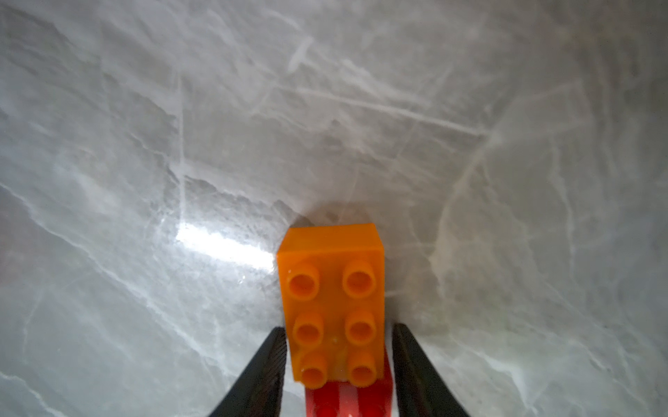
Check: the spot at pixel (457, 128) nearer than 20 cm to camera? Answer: yes
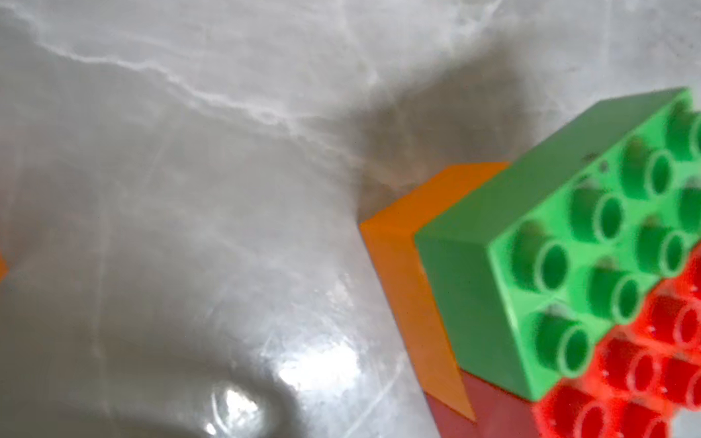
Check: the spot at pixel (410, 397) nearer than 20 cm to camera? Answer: yes
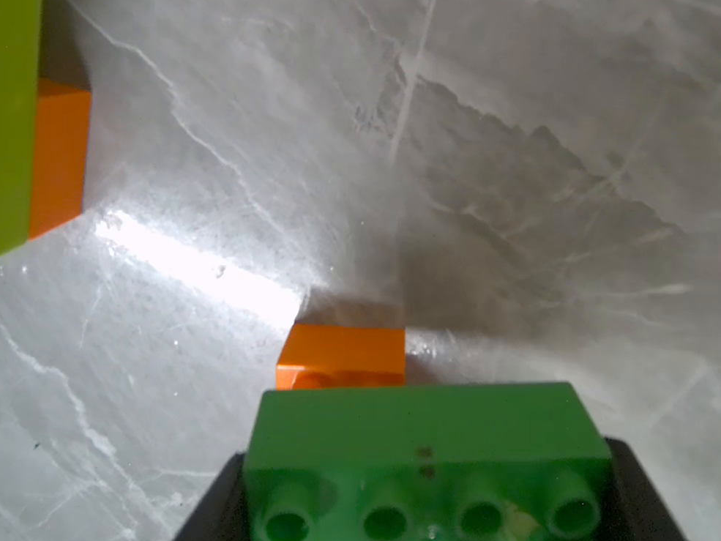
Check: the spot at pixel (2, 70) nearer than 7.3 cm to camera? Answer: no
